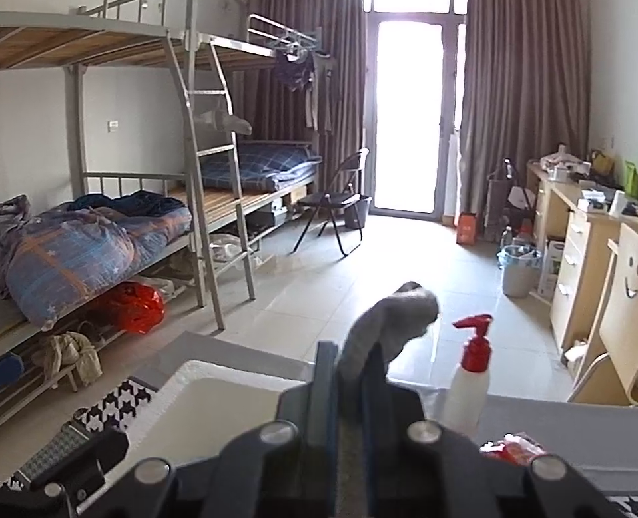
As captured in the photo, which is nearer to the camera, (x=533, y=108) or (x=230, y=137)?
(x=230, y=137)

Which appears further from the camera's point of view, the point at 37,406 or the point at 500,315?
the point at 500,315

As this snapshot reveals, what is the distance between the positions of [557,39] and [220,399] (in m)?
3.816

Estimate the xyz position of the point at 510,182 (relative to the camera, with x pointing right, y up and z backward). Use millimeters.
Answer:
(1492, 600, -2912)

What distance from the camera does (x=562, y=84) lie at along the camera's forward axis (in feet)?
9.381

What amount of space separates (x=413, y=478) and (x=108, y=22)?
1762 mm

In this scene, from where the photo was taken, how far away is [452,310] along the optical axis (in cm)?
226.0

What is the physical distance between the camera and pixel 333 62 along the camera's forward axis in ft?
11.349

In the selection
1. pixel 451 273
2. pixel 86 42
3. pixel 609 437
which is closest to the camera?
pixel 609 437

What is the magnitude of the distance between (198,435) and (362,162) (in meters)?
2.838

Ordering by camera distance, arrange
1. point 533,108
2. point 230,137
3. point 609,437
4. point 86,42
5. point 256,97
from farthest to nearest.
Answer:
1. point 256,97
2. point 533,108
3. point 230,137
4. point 86,42
5. point 609,437

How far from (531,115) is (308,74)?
1.955 m

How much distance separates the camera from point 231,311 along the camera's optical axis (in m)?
2.222

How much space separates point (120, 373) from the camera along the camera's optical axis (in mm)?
1632

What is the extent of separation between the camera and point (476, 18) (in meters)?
2.951

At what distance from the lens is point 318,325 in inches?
83.63

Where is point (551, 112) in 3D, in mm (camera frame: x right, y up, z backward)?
(2010, 1277, -2987)

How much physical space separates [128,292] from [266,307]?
0.780m

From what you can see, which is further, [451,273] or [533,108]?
[533,108]

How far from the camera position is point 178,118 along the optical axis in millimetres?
3158

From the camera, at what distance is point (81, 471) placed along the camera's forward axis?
0.127 meters

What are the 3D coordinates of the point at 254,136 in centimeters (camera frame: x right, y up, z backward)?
(-66.3, 124.1, -399.4)

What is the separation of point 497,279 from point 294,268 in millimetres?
1403
